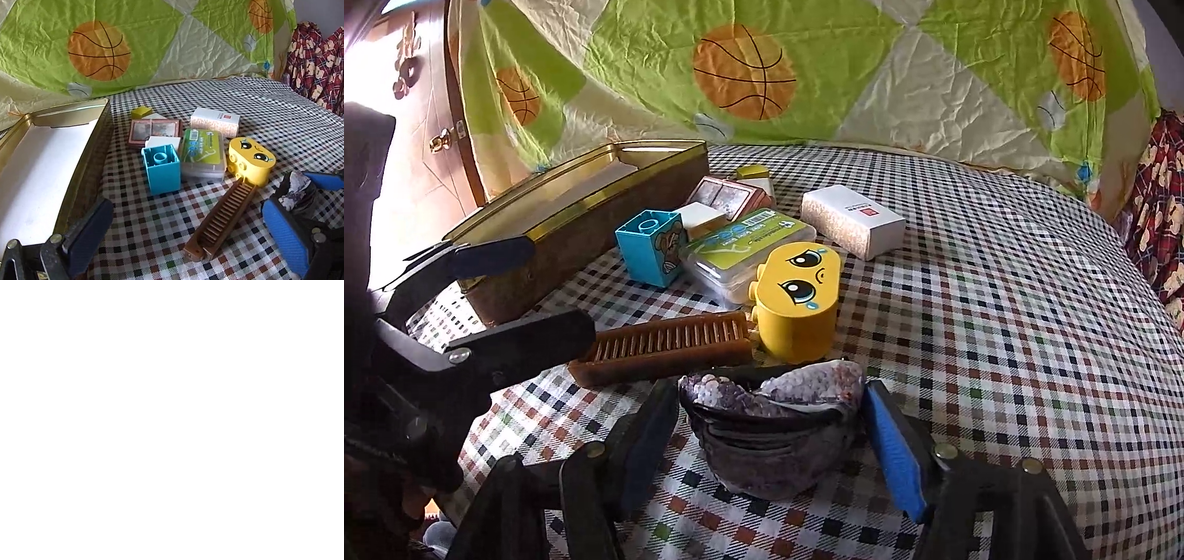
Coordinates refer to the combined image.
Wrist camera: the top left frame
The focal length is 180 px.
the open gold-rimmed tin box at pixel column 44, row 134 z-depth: 28 cm
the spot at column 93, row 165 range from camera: 19 cm
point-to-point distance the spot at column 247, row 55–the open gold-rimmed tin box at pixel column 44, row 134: 64 cm
